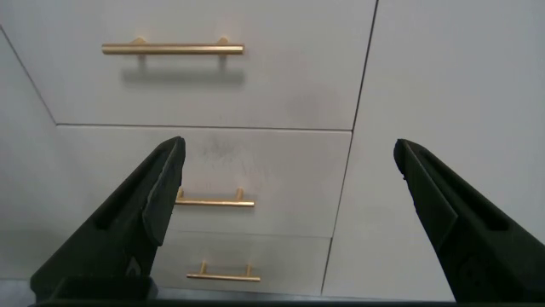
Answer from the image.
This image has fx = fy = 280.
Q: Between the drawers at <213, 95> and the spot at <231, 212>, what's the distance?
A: 0.218 meters
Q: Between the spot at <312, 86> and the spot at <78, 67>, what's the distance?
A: 0.265 meters
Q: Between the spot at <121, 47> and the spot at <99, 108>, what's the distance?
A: 0.110 meters
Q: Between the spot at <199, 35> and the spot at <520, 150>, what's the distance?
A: 0.433 meters
